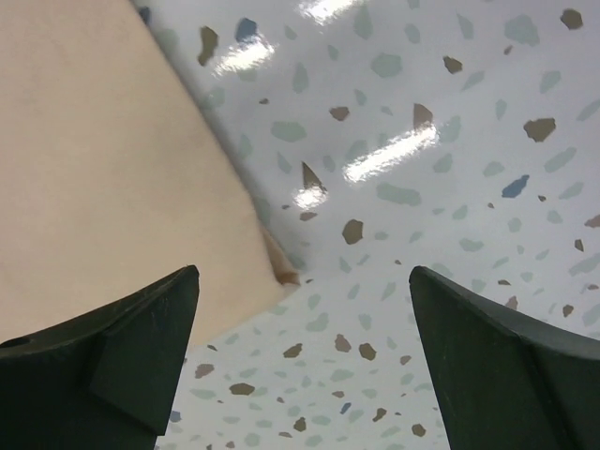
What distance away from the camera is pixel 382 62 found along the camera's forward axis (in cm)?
20.5

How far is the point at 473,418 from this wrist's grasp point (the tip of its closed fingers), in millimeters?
77

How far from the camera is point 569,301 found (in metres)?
0.288

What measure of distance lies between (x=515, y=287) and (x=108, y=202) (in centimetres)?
29.6

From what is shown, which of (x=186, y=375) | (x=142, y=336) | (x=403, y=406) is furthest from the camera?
(x=403, y=406)

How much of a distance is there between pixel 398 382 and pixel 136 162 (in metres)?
0.272

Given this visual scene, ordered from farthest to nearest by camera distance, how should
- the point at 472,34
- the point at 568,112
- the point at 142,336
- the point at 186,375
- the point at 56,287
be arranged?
the point at 186,375 → the point at 56,287 → the point at 568,112 → the point at 472,34 → the point at 142,336

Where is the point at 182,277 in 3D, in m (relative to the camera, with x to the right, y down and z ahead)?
(-0.045, 0.016, 0.131)

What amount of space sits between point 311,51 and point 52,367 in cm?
19.0

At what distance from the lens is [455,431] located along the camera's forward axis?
10.6cm

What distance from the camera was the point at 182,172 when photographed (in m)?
0.226

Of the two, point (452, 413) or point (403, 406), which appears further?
point (403, 406)

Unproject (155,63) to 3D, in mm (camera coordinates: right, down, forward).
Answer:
(-83, -91, 199)

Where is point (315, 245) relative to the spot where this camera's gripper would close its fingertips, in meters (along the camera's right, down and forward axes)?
(0.007, -0.008, 0.106)

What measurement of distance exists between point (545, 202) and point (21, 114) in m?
0.331

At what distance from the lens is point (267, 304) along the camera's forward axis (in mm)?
275

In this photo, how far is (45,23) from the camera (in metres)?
0.189

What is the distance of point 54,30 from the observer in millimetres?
191

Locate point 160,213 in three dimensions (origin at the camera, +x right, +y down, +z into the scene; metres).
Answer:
(-0.095, -0.011, 0.239)

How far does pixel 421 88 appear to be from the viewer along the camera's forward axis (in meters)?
0.212

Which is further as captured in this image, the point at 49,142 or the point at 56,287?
the point at 56,287

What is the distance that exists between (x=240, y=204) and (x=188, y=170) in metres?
0.038

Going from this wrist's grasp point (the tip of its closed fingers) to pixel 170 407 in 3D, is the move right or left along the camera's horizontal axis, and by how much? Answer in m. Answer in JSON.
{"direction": "left", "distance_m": 0.044}

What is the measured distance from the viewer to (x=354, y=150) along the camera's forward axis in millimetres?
227

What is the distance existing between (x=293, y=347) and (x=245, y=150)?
16.2 cm

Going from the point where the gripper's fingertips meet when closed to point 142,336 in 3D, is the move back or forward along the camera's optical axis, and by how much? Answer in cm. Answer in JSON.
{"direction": "back", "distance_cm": 5.1}

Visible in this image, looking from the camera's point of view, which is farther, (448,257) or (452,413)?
(448,257)
